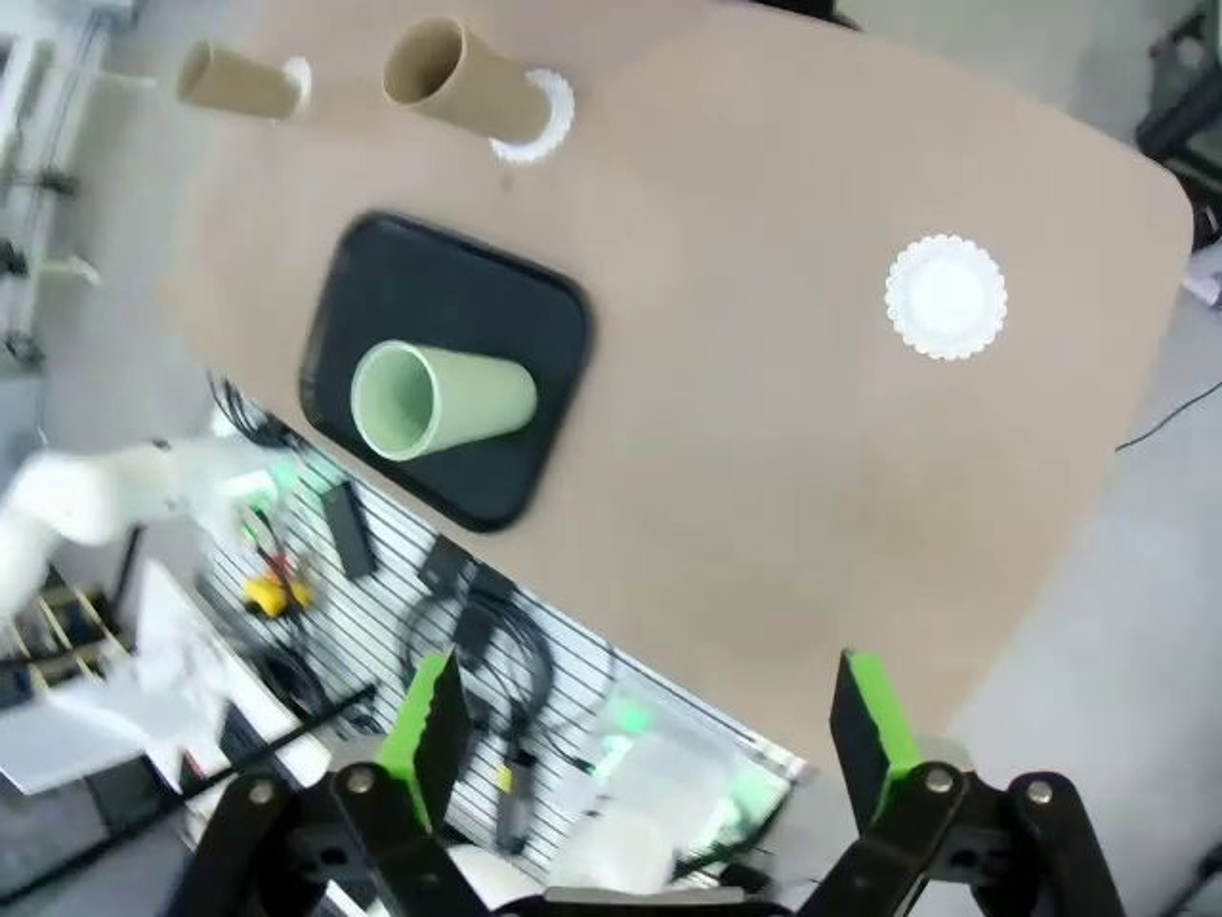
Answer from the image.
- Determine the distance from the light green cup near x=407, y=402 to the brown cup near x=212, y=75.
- 48.7 cm
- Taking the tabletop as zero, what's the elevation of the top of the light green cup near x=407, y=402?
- 16.3 cm
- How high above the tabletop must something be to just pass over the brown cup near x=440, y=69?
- 16.1 cm
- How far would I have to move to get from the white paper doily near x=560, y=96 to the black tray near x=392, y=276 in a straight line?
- 25.7 cm
